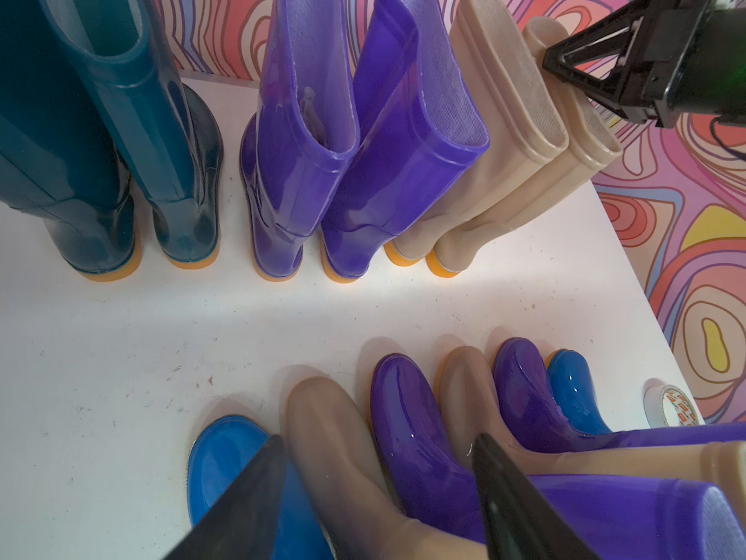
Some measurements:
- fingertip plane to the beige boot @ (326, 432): 15 centimeters.
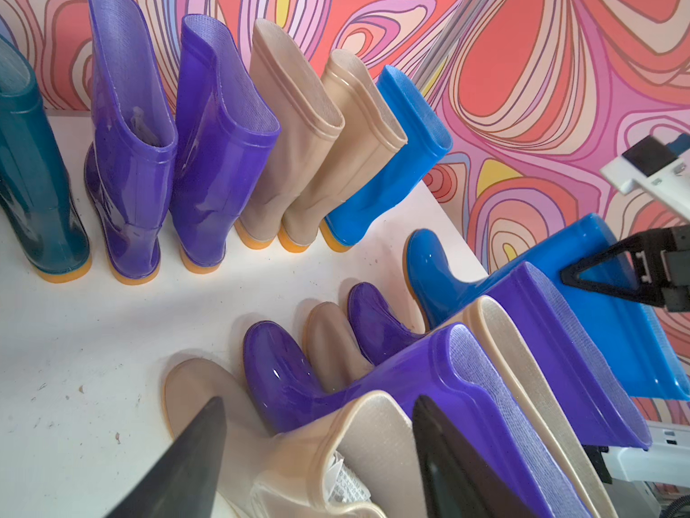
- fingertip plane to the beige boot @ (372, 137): 31 centimeters.
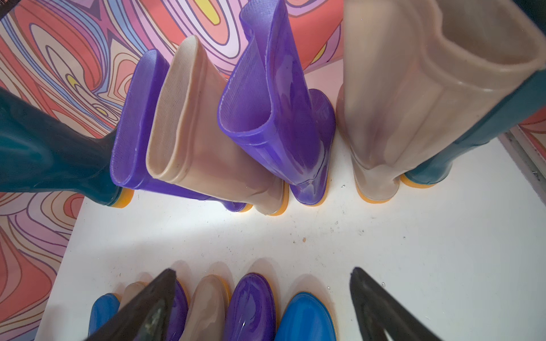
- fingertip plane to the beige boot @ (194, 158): 10 centimeters.
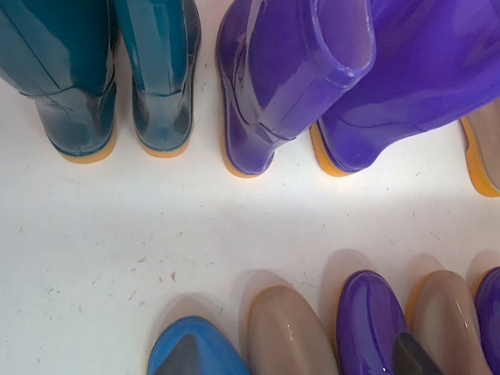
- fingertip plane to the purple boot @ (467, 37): 21 centimeters.
